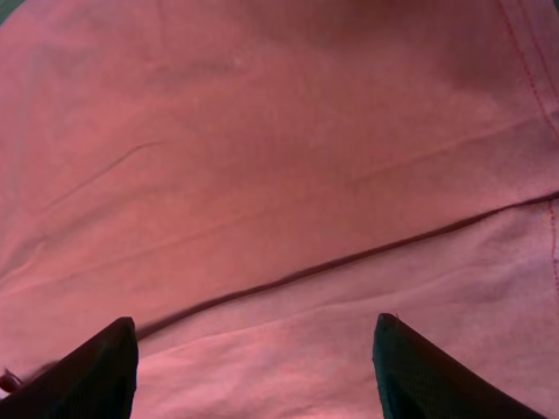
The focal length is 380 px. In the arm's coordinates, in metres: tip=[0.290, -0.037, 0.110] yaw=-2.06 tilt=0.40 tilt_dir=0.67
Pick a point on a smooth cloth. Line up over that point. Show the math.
Smooth cloth: at (200, 158)
Spot straight below the gripper: (336, 215)
Offset right in the picture ≈ -0.082 m
Offset up in the picture ≈ 0.027 m
Picture right, in the arm's axes = (cos(yaw), sin(yaw)) = (cos(-2.06), sin(-2.06)) = (-0.470, -0.883)
Picture up, in the arm's axes = (-sin(yaw), cos(yaw)) = (0.883, -0.470)
Move = offset right * picture right + offset up * picture up = -0.082 * (-0.470, -0.883) + 0.027 * (0.883, -0.470) = (0.062, 0.060) m
Goal = tip + move = (0.290, -0.037) + (0.062, 0.060) = (0.352, 0.023) m
Length of the move = sqrt(0.062^2 + 0.060^2) = 0.086 m
Lined up already (within 0.02 m)? 0.086 >= 0.02, so no
